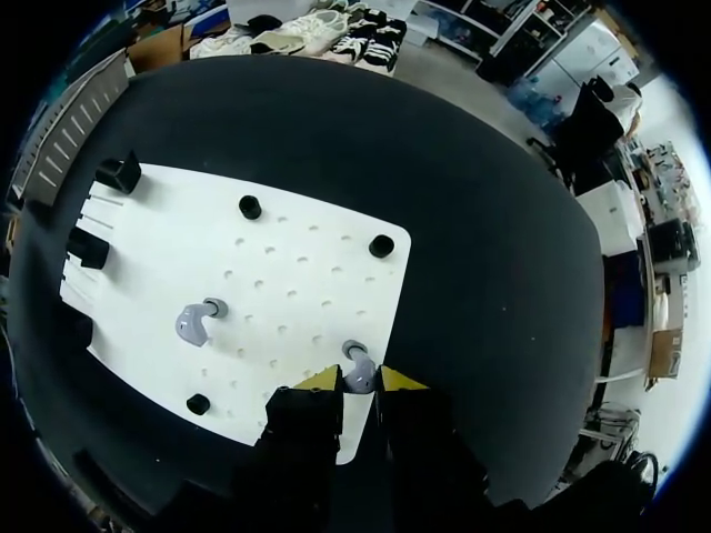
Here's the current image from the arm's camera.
### Find the depth of the board at (289, 233).
a) 13.0cm
b) 7.8cm
c) 4.7cm
a

### Find the depth of point (197, 202).
a) 1.7cm
b) 3.3cm
c) 6.2cm
d) 11.9cm
d

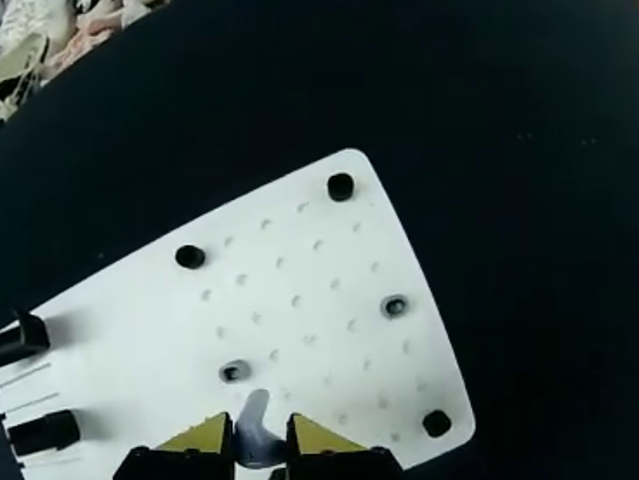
### Find the depth of point (94, 100).
a) 21.5cm
b) 2.0cm
c) 4.4cm
d) 9.8cm
a

### Find the depth of point (30, 235).
a) 10.8cm
b) 20.0cm
b

